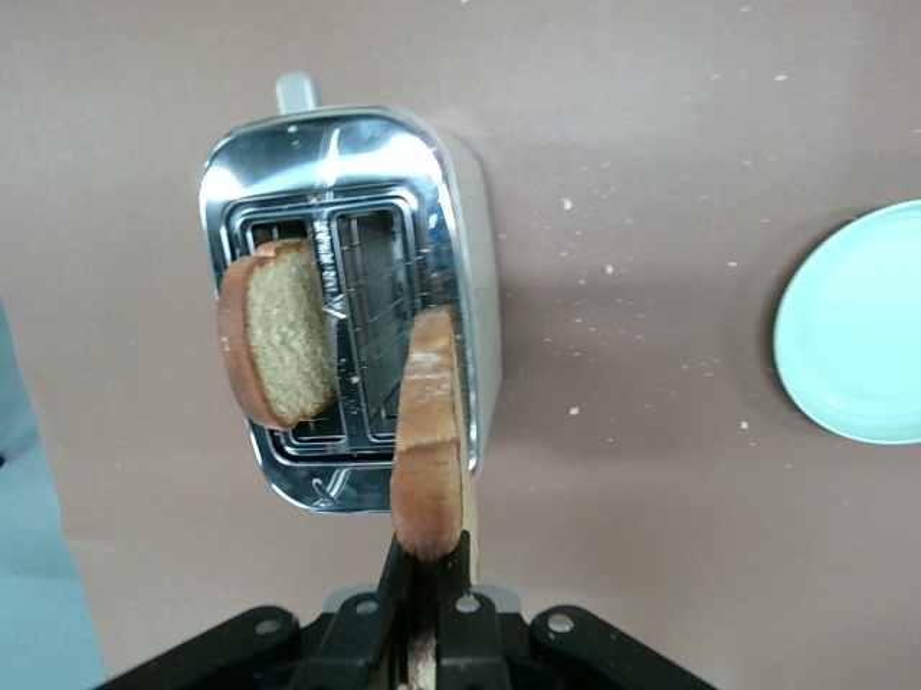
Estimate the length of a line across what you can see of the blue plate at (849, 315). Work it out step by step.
Physical span ≈ 17.6 cm
Edge pixels: (847, 226), (847, 436)
Span in the image = 436 − 226 = 210 px
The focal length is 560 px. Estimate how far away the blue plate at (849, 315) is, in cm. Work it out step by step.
Distance from the camera = focal length × physical span / span in the image = 560 × 17.6 / 210 = 46.9 cm
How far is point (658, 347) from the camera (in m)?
0.487
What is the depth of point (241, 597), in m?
0.632
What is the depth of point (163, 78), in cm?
47.7
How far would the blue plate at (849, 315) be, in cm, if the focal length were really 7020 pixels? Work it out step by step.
Distance from the camera = focal length × physical span / span in the image = 7020 × 17.6 / 210 = 588.3 cm
